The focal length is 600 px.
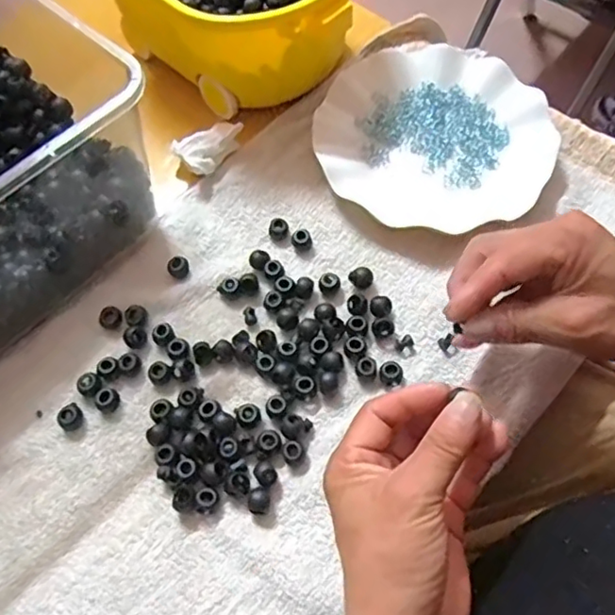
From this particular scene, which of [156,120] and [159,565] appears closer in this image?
[159,565]

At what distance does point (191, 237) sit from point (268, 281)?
0.235 ft

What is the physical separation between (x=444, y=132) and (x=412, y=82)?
5.5 cm

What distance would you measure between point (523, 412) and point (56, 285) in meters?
0.322

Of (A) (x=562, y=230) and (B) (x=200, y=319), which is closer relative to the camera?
(A) (x=562, y=230)

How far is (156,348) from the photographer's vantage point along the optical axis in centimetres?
40.9

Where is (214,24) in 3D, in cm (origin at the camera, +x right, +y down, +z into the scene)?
(-6.6, -20.1, 42.5)

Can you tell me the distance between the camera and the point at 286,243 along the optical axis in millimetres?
445

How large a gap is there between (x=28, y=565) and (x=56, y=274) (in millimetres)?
180

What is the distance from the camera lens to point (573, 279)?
31.4cm

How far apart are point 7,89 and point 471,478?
426mm

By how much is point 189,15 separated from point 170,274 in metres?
0.185

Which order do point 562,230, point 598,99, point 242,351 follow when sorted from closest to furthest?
point 562,230 < point 242,351 < point 598,99

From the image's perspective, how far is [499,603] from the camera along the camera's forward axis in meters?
0.330

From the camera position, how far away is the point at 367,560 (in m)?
0.279

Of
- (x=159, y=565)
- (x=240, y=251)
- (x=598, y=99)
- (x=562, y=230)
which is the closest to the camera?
(x=562, y=230)

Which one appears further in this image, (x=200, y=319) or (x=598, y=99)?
(x=598, y=99)

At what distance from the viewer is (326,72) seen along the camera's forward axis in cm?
51.6

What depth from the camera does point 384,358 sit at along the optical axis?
402 millimetres

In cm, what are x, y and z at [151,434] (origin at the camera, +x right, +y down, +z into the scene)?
(-9.8, 8.0, 37.5)

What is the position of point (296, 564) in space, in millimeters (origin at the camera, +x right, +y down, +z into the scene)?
(-6, 148, 343)

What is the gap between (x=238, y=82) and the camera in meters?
0.468

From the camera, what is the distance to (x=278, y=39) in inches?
16.83
